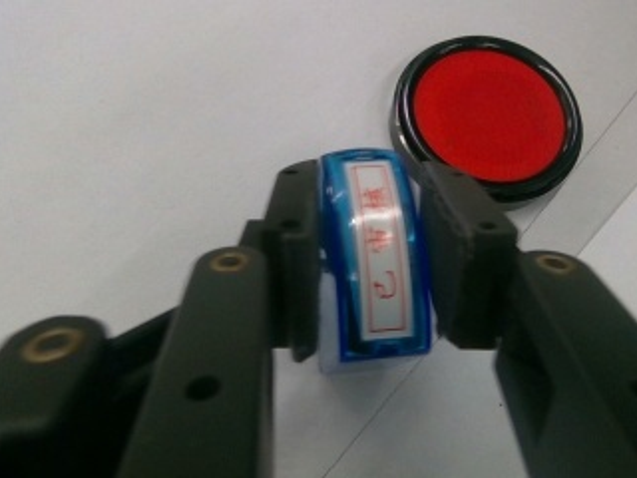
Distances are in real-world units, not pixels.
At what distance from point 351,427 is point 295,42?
0.14 meters

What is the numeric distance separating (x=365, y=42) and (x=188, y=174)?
0.293ft

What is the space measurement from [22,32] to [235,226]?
119 mm

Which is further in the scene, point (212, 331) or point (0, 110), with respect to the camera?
point (0, 110)

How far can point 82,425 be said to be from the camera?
55mm

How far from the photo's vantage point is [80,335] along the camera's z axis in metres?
0.06

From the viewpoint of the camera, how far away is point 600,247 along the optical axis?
148 millimetres

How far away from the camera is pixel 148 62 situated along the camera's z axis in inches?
6.73

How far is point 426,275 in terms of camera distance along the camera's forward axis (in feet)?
0.31

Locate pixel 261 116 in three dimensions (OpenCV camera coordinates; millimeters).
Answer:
(-21, -46, 164)

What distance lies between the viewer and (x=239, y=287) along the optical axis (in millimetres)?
71

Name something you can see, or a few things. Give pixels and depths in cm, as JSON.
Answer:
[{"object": "small blue stamp", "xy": [377, 265], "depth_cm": 9.3}]

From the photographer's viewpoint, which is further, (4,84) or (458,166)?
(4,84)

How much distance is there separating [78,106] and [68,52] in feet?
0.08

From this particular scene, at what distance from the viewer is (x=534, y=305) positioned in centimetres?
6.7

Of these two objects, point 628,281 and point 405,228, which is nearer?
point 405,228

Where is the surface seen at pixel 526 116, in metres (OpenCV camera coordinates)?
(0.075, -0.044, 0.152)

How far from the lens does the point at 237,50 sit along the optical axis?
17.3 cm
